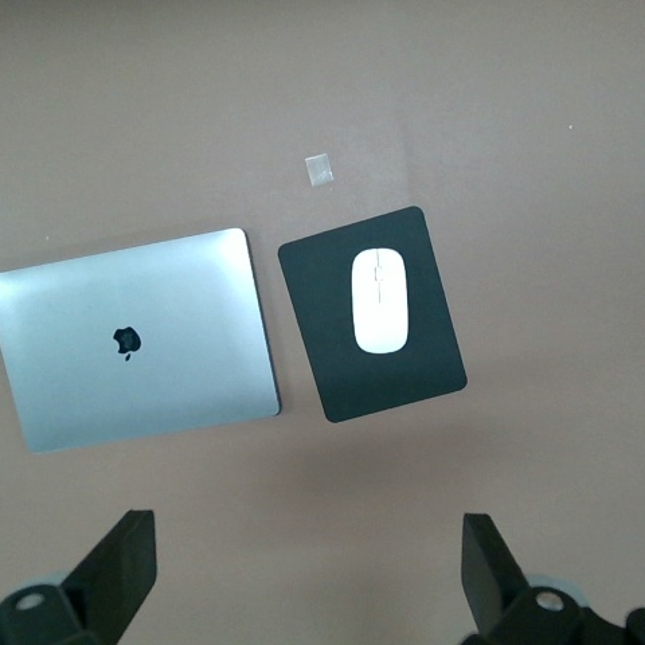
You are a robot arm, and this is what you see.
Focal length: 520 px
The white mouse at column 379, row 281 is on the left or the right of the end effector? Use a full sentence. The side of the gripper that the white mouse at column 379, row 281 is on is the right.
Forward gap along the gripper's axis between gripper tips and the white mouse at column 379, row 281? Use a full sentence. Ignoring sideways offset, the white mouse at column 379, row 281 is ahead of the fingertips along the approach axis by 40.7cm.
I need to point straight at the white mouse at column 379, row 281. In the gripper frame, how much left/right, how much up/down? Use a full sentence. Aligning the claw with the white mouse at column 379, row 281 in gripper coordinates takes 4.9cm right and 7.7cm up.
